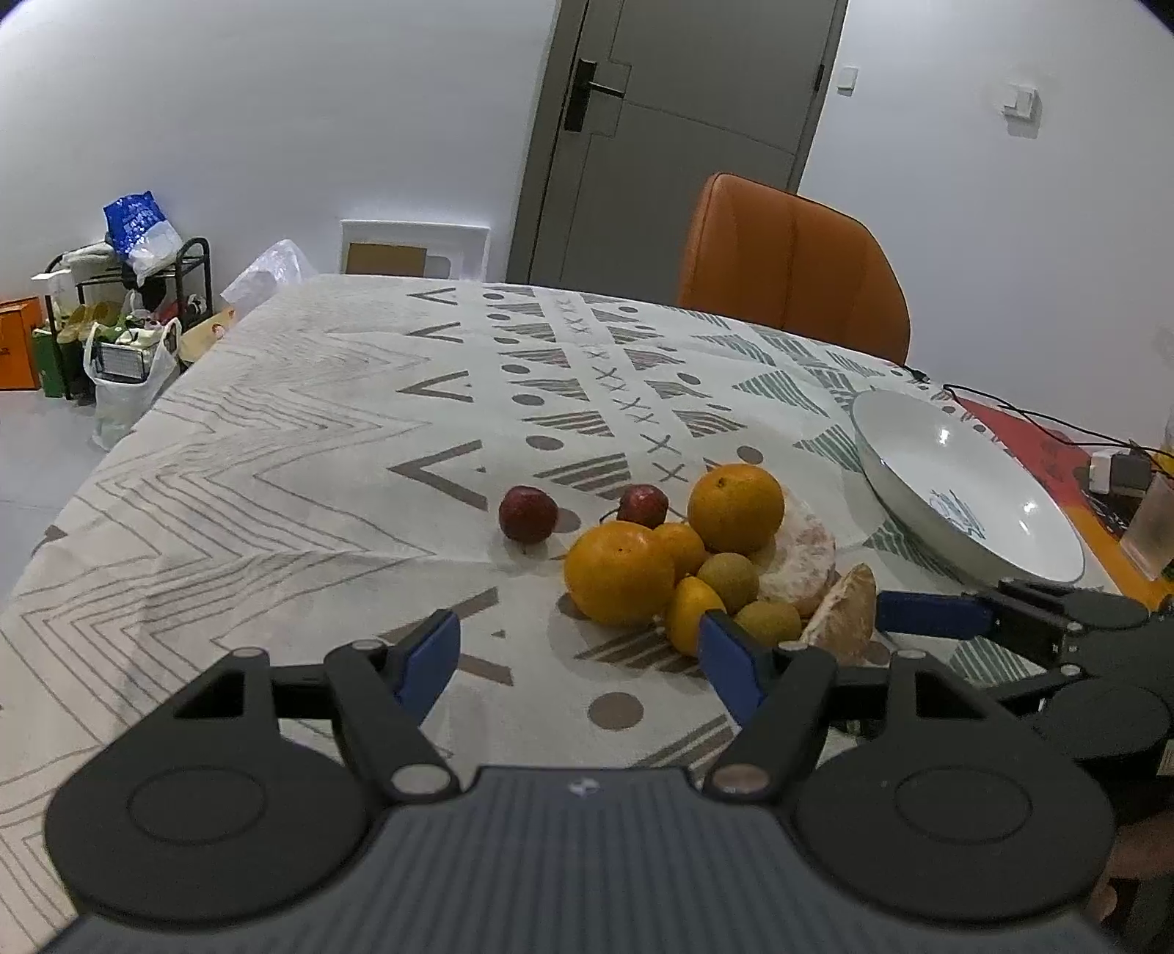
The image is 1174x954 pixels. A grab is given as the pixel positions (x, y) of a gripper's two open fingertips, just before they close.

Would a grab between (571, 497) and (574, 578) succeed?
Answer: No

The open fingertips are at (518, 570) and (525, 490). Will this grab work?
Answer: Yes

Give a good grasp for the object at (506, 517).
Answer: [[460, 516], [592, 537]]

